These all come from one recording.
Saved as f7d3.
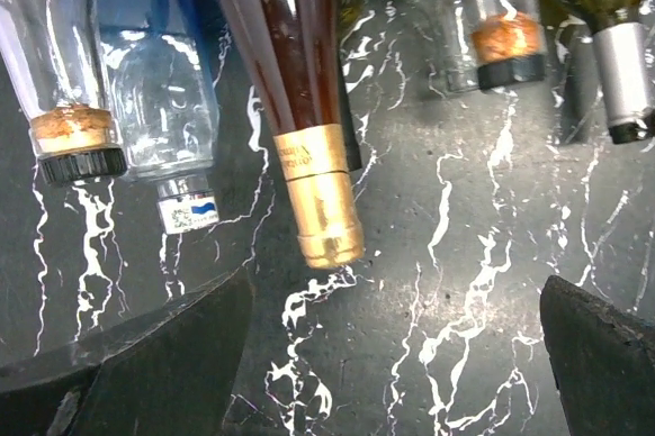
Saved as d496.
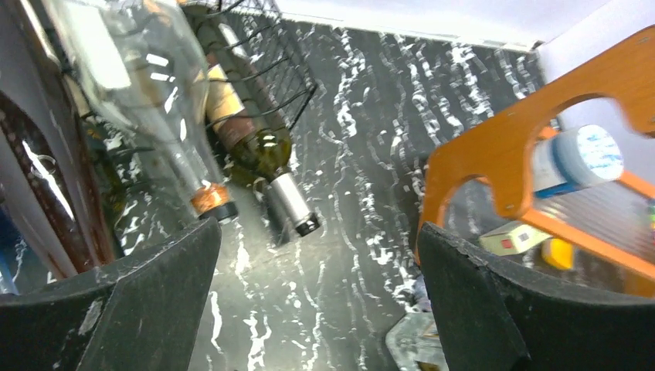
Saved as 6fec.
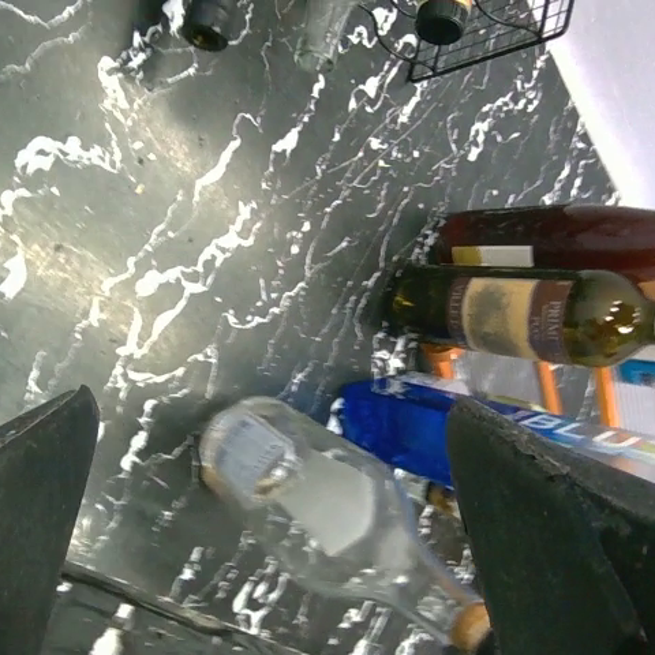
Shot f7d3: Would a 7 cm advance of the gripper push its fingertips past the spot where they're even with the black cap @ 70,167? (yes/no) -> Yes.
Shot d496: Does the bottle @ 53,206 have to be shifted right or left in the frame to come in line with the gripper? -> Right.
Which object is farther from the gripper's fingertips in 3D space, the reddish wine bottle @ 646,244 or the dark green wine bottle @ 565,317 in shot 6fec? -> The reddish wine bottle.
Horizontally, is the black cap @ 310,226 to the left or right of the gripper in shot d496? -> Left.
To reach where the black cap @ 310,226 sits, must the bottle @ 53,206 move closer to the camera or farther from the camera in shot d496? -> Farther.
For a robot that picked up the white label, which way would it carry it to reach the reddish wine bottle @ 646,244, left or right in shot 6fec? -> Right.
